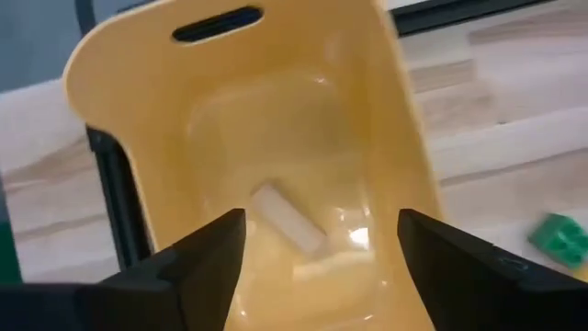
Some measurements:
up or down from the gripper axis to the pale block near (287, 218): Down.
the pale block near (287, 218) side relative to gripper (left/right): Left.
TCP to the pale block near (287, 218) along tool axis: 13.8 cm.
